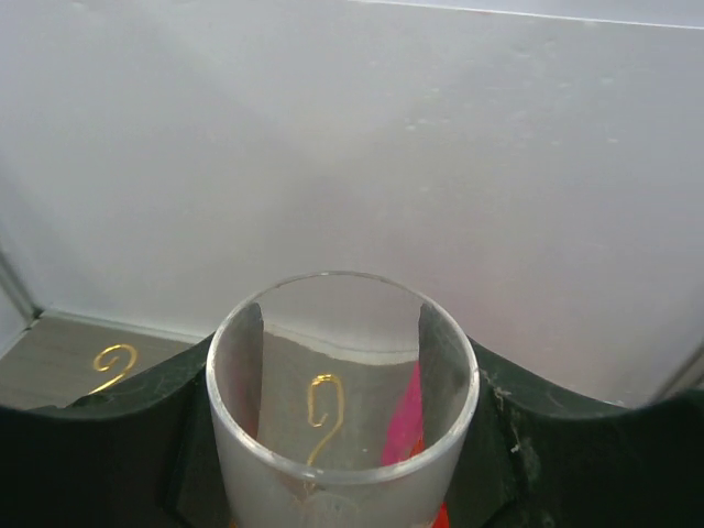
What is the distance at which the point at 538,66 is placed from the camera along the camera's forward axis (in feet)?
1.39

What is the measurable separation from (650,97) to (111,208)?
0.72 metres

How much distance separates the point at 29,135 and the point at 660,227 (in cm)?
84.6

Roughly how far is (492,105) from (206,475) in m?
0.47

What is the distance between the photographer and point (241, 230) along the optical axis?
650 mm

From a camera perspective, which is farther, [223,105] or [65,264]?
[65,264]

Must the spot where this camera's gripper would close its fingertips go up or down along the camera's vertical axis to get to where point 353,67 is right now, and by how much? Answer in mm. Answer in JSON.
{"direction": "up", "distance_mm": 235}

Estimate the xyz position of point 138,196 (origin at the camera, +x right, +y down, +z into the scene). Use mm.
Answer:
(-314, -110, 648)

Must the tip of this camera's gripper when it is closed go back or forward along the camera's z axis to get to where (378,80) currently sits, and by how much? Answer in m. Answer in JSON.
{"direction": "forward", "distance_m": 0.317}

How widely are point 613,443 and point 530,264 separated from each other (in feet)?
1.89

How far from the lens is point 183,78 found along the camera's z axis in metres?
0.51

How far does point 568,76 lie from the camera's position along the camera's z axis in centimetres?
42.3

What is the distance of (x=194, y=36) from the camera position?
478 mm

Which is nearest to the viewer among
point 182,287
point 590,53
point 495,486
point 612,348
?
point 495,486

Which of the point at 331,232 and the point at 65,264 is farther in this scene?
the point at 65,264

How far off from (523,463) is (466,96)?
18.05 inches

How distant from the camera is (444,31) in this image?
1.383 ft

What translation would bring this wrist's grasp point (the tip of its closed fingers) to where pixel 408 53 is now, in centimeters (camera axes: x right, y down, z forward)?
(6.7, -24.0, 29.2)

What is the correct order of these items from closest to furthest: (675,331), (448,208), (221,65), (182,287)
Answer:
(221,65), (448,208), (675,331), (182,287)

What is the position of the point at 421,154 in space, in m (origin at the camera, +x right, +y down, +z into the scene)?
(0.090, -0.136, 0.512)

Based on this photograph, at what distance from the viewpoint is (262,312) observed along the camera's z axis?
5.15 inches

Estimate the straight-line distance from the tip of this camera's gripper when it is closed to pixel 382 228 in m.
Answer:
0.45

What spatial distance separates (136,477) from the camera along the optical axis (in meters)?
0.06

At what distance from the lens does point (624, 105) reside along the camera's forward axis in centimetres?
42.8

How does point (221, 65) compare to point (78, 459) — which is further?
point (221, 65)

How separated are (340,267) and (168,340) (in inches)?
15.91

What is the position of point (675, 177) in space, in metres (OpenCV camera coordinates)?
(0.356, -0.099, 0.462)
